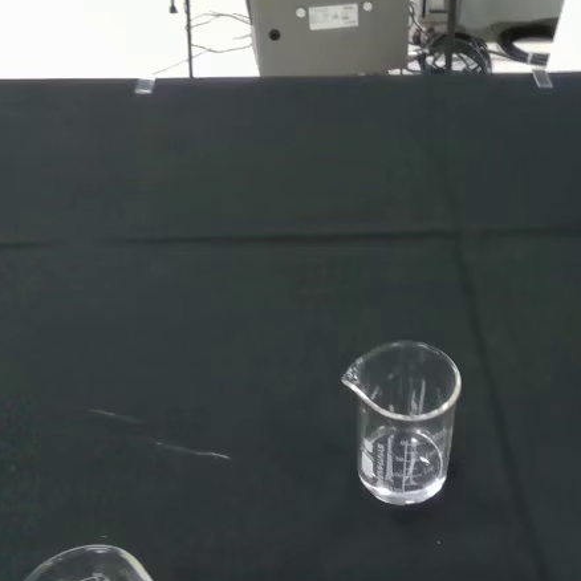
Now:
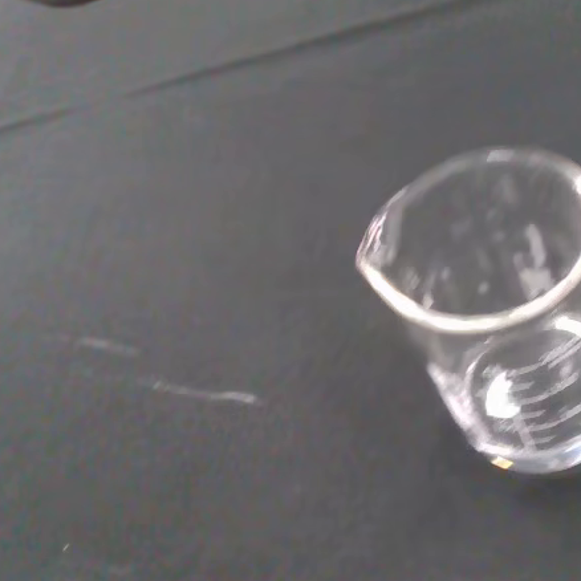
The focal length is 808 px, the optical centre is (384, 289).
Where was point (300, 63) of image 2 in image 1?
[242, 248]
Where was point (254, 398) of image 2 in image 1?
[227, 456]
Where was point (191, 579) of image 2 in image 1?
[196, 554]
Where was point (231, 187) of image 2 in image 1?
[198, 323]
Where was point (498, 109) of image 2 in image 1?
[374, 306]
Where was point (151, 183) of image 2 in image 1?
[135, 311]
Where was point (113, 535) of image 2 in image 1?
[137, 530]
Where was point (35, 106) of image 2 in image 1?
[22, 235]
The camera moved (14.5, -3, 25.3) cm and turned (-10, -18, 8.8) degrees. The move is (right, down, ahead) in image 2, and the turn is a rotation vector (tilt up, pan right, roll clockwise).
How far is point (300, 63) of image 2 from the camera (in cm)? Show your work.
Same point in image 1: (242, 248)
Lens distortion: small
Corrected for the turn = (242, 248) rotated by (10, 18, -8.8) degrees = (482, 107)
Shift in x = 482 − 300 = 182 px
Pixels from centre = 482 − 384 = 98 px
Depth = (focal length × move right − pixels from centre × move ahead) / shift = (808 × 14.5 − 98 × 25.3) / 182 = (11716 − 2479.4) / 182 = 9236.6 / 182 = 50.8 cm
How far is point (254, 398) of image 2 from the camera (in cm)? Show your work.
Same point in image 1: (227, 456)
Lens distortion: small
Corrected for the turn = (227, 456) rotated by (10, 18, -8.8) degrees = (499, 313)
Shift in x = 499 − 254 = 245 px
Pixels from centre = 499 − 384 = 115 px
Depth = (focal length × move right − pixels from centre × move ahead) / shift = (808 × 14.5 − 115 × 25.3) / 245 = (11716 − 2909.5) / 245 = 8806.5 / 245 = 35.9 cm
